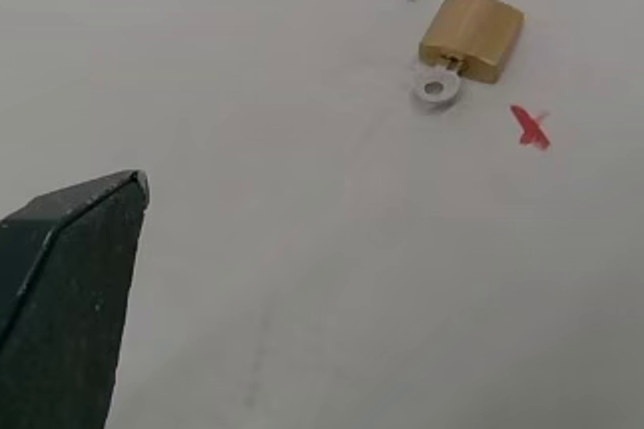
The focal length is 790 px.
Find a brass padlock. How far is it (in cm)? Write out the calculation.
Pixel: (475, 28)
Edges: (428, 30), (523, 18)
Span in the image = √((523 − 428)² + (30 − 18)²) = 96 px
Real span ≈ 2.8 cm
Distance from the camera = focal length × real span / span in the image = 790 × 2.8 / 96 = 23.0 cm
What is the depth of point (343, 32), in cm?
23.6
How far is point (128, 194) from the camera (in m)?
0.098
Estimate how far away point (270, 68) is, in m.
0.230
